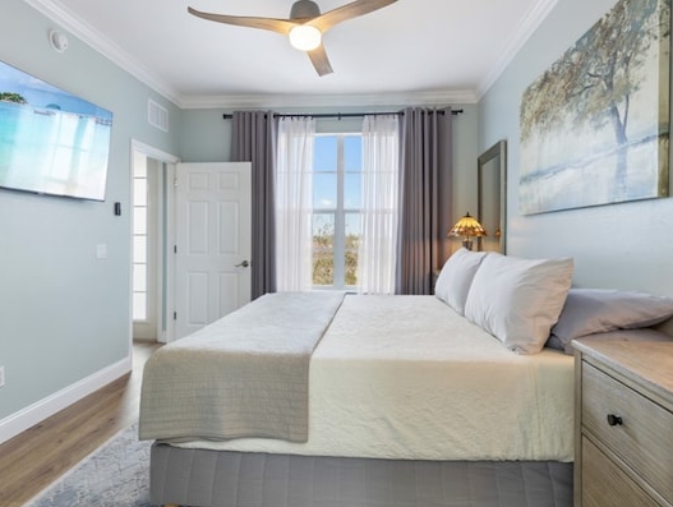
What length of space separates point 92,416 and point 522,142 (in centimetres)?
352

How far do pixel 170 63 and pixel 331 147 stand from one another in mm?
1783

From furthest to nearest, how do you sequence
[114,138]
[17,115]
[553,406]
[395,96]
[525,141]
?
[395,96], [114,138], [525,141], [17,115], [553,406]

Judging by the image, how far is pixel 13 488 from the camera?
6.05 ft

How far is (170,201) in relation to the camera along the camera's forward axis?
14.2 feet

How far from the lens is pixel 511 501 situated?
141 centimetres

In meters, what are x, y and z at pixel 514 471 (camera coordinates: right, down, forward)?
(0.64, 0.78, 1.41)

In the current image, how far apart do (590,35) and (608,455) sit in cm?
193

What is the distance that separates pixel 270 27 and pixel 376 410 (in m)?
2.16

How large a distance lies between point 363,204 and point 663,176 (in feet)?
9.64

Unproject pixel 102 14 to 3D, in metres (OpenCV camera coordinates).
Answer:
(-1.62, -1.66, 2.65)

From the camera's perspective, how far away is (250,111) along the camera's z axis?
4241mm

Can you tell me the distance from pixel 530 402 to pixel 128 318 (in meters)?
3.32

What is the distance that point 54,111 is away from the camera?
2437 millimetres

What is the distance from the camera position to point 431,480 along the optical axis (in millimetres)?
1420

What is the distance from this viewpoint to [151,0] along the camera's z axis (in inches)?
97.4

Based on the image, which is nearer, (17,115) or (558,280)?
(558,280)

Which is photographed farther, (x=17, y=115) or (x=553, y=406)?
(x=17, y=115)

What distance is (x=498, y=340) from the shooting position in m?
1.69

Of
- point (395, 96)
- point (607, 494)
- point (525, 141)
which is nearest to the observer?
point (607, 494)

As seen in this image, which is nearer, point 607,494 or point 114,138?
point 607,494

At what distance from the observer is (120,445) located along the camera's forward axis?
2.24m

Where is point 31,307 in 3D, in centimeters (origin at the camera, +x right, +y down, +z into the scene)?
(-192, 34, 244)
